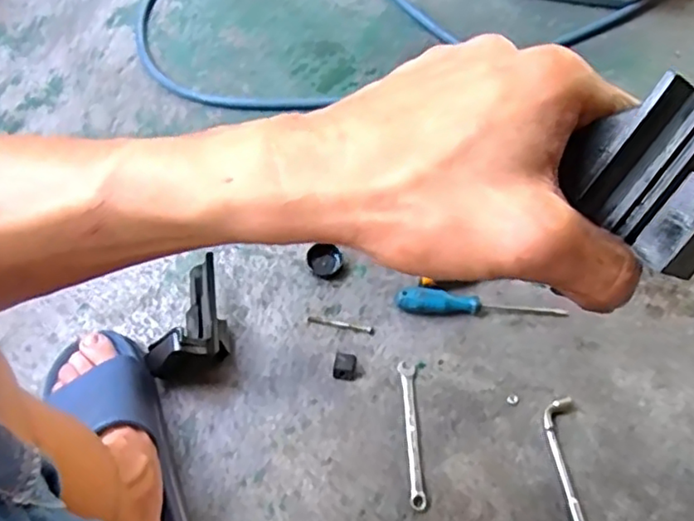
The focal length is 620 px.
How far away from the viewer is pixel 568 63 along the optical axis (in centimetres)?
19.8

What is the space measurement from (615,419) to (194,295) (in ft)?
1.62

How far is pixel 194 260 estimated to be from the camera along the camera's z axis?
30.28 inches

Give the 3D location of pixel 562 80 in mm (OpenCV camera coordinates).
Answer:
(67, -56, 196)

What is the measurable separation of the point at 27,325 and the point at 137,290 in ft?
0.45

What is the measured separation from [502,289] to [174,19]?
68.9 centimetres

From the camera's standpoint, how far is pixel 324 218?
193 mm

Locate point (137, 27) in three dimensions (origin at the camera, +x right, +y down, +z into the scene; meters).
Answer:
(-0.345, -0.382, 1.007)

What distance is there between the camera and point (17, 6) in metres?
1.07

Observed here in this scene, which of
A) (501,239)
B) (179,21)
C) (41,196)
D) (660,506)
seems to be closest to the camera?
(501,239)

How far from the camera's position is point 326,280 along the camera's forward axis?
0.75 meters

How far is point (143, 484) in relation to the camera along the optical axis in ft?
1.77

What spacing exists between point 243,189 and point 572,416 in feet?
1.94

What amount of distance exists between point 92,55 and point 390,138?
951 millimetres

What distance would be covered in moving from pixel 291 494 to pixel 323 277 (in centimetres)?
25.1

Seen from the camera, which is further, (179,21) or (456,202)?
(179,21)

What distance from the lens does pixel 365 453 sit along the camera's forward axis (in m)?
0.66

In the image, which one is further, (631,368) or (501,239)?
(631,368)

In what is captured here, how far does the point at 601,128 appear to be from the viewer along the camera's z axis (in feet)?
0.68

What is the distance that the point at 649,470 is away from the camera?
65.7 cm

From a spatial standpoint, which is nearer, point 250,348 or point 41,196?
point 41,196

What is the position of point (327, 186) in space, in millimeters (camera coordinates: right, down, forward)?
(-6, -23, 191)

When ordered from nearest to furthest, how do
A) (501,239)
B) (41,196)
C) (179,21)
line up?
(501,239) → (41,196) → (179,21)
